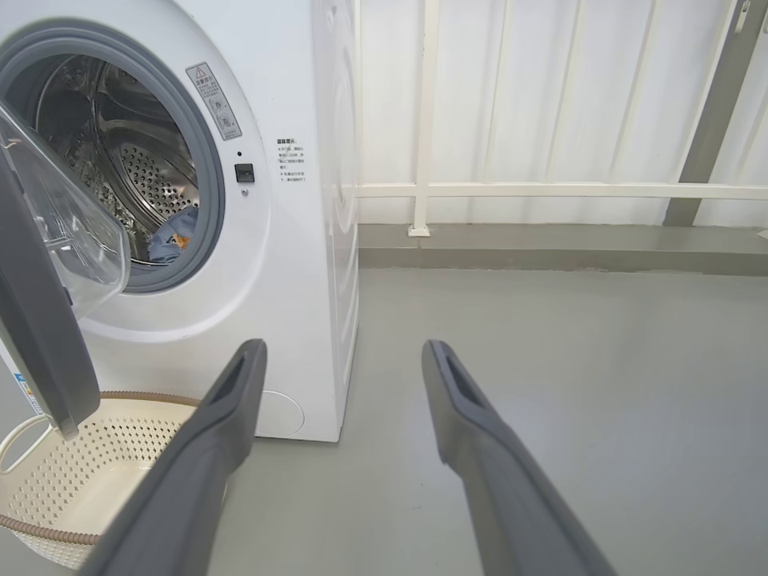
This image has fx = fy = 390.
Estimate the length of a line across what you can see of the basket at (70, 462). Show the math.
True span ≈ 22.0 cm
Opposite edges: (17, 536), (122, 392)
Span in pixels = sqrt((122 - 17)^2 + (536 - 392)^2) = 178 px
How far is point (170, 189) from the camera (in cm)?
76.3
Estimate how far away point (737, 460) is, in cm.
54.7
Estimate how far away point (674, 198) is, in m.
1.18
